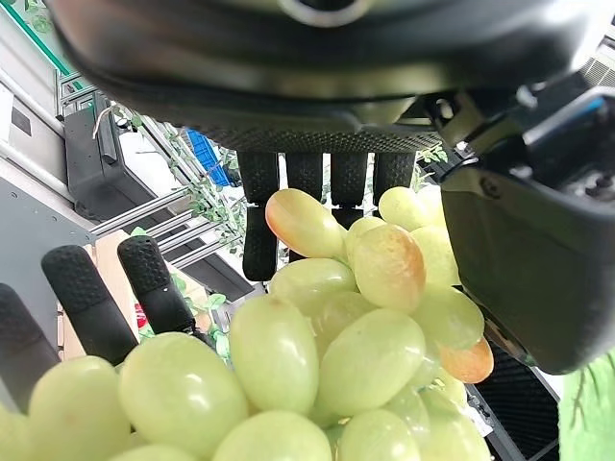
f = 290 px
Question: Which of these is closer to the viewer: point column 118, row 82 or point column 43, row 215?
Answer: Point column 118, row 82.

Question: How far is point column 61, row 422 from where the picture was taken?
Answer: 6.7 cm.

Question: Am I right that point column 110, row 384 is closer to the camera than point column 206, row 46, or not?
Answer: No.

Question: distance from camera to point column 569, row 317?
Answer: 6.4 cm.

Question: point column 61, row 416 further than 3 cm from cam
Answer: Yes.

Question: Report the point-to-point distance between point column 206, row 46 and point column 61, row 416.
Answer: 8.6 cm.

